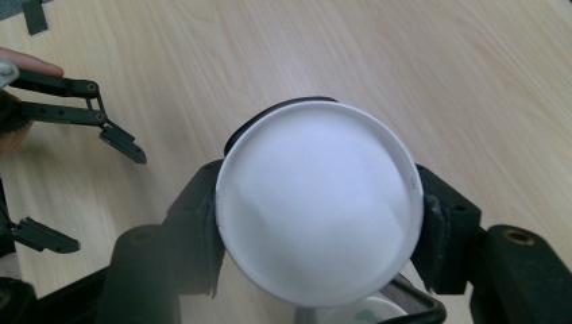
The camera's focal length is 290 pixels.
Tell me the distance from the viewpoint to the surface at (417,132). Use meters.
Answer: It's about 0.277 meters away.
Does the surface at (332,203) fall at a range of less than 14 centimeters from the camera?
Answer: yes
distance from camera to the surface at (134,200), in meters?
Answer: That's 0.273 meters.
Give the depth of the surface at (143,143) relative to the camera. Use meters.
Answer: 0.287 meters from the camera.
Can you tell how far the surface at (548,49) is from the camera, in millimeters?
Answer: Its depth is about 291 millimeters.
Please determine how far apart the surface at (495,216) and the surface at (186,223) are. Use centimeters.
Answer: Around 28.2 centimeters, point to point.
